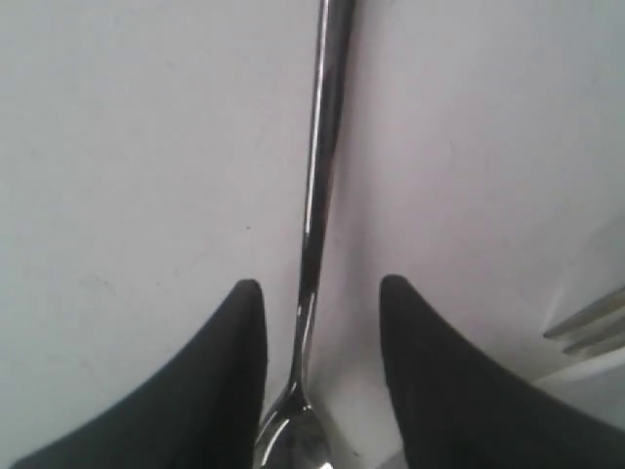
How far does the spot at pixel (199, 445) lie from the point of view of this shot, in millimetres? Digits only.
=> 65
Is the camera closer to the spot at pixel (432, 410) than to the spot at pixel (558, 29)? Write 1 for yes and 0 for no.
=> 1
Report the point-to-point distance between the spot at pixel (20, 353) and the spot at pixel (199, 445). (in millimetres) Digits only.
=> 128
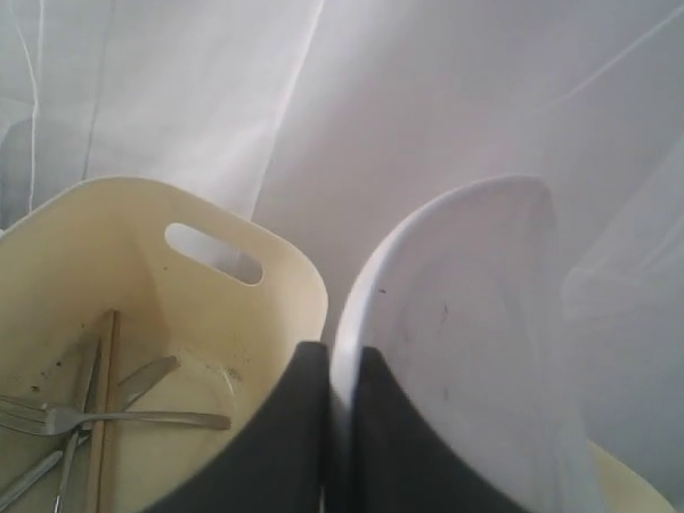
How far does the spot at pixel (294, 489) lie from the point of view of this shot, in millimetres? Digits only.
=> 67
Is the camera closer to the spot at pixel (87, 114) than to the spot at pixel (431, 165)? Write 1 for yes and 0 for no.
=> 0
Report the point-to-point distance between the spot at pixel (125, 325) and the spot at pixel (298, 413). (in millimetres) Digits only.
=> 384
